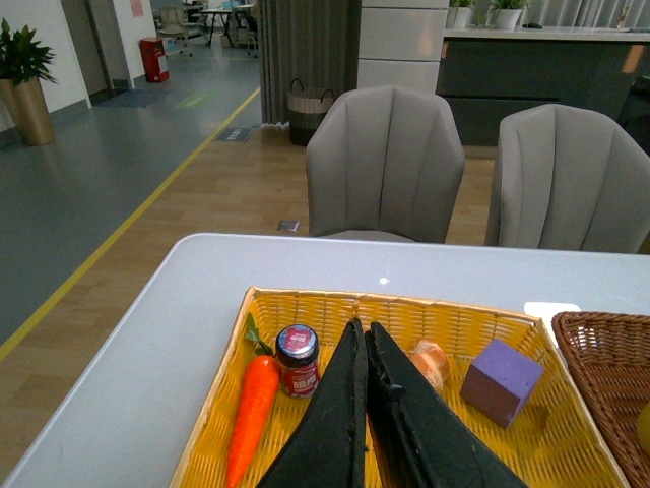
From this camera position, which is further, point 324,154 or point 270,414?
point 324,154

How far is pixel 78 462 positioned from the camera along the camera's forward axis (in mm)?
419

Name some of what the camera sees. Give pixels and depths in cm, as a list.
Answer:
- yellow tray-basket [255,306]: 52.3 cm

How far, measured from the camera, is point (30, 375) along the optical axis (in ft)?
4.62

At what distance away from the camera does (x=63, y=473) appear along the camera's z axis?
1.341ft

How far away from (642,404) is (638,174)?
0.75 meters

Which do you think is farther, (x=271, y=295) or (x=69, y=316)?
(x=69, y=316)

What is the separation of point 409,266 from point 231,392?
16.00 inches

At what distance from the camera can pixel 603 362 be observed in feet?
1.67

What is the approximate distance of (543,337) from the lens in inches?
19.20

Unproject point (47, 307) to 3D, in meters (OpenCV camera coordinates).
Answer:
(-1.154, 0.241, 1.673)

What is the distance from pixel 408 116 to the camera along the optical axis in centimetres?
100.4

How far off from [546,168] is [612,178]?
0.562 ft

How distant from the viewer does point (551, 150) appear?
100.2 cm

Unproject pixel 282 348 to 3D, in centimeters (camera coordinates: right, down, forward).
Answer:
(-4.3, 10.3, 42.6)

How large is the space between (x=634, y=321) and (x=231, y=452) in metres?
0.50

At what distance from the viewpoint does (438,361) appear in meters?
0.46

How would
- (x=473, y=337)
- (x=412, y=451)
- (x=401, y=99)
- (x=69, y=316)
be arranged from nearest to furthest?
(x=412, y=451)
(x=473, y=337)
(x=401, y=99)
(x=69, y=316)
